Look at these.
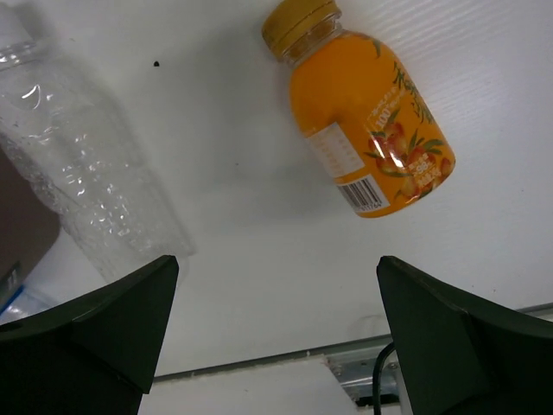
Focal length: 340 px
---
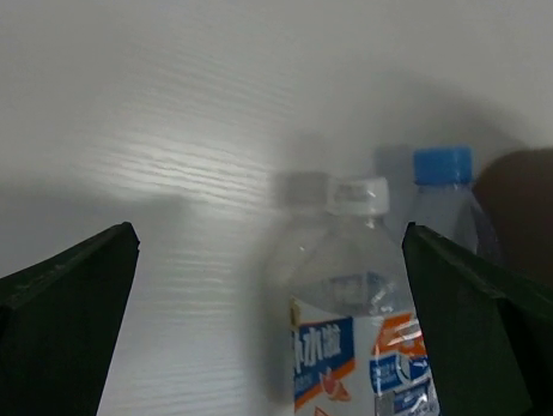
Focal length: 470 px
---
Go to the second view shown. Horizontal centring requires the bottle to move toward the left.
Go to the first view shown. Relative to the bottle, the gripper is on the right.
